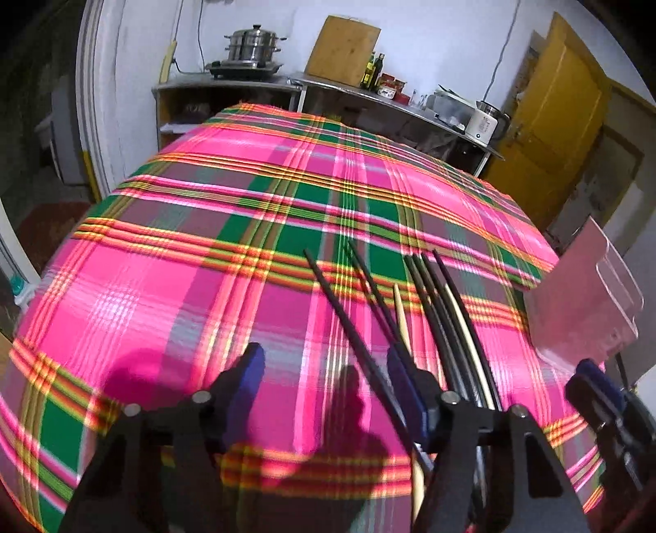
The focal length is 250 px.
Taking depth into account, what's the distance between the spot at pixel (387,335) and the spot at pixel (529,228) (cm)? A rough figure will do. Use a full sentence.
Measured in 3D, the distance from the spot at pixel (387,335) to the spot at pixel (529,228) is 50 centimetres.

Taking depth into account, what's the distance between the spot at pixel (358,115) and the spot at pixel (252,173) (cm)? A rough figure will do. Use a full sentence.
Measured in 3D, the distance from the spot at pixel (358,115) to the spot at pixel (252,173) is 129 centimetres.

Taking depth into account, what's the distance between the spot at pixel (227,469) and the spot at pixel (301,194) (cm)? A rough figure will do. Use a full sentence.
Measured in 3D, the distance from the spot at pixel (227,469) to the spot at pixel (301,194) is 24 centimetres.

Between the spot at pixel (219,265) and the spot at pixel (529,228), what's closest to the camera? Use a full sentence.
Of the spot at pixel (529,228) and the spot at pixel (219,265), the one nearer the lens is the spot at pixel (219,265).

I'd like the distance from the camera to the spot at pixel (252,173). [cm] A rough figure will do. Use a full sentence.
The spot at pixel (252,173) is at a depth of 25 centimetres.

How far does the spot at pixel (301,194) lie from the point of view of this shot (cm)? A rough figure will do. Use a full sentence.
From the lens, the spot at pixel (301,194) is about 24 centimetres away.

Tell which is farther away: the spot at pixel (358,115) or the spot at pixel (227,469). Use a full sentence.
Comparing the spot at pixel (358,115) with the spot at pixel (227,469), the object at greater depth is the spot at pixel (358,115).

